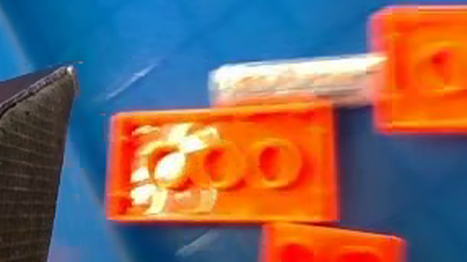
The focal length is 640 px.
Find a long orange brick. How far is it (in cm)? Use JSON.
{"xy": [223, 165], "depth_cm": 17.1}
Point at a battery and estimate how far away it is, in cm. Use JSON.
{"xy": [292, 80], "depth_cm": 17.1}
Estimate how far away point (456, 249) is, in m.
0.152
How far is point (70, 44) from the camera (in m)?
0.213
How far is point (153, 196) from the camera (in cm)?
17.4
